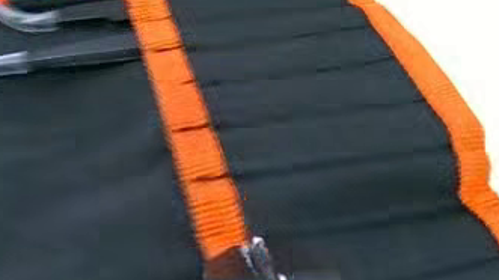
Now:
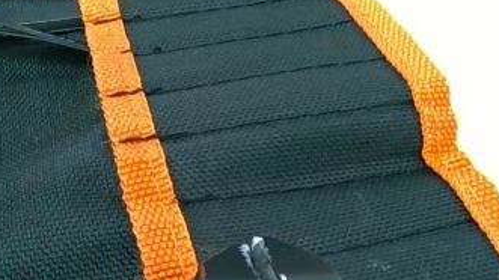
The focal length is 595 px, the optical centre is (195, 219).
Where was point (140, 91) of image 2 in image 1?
[204, 126]
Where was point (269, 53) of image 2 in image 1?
[319, 91]
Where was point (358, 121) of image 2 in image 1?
[403, 159]
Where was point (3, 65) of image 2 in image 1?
[72, 98]
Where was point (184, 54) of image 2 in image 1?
[241, 91]
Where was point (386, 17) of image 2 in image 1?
[425, 55]
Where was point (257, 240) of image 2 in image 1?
on the gripper
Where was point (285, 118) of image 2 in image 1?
[337, 155]
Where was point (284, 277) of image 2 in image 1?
on the gripper
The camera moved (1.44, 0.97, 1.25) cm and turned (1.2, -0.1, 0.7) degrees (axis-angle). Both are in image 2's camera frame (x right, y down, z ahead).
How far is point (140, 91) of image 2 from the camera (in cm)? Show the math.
Same point in image 1: (204, 126)
Lens distortion: small
Without the rotation = (204, 126) rotated by (-1.2, 0.1, -0.7) degrees = (204, 139)
Disparity in x = 204 − 140 = 64 px
Pixels from centre = 204 − 195 = 9 px
Depth = (focal length × move right − pixels from centre × move ahead) / disparity = (595 × 1.44 − 9 × 1.25) / 64 = (856.8 − 11.25) / 64 = 845.55 / 64 = 13.2 cm
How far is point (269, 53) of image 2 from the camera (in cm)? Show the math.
Same point in image 1: (319, 91)
Lens distortion: small
Without the rotation = (319, 91) rotated by (-1.2, 0.1, -0.7) degrees = (318, 102)
Disparity in x = 318 − 269 = 49 px
Pixels from centre = 318 − 195 = 123 px
Depth = (focal length × move right − pixels from centre × move ahead) / disparity = (595 × 1.44 − 123 × 1.25) / 49 = (856.8 − 153.75) / 49 = 703.05 / 49 = 14.3 cm
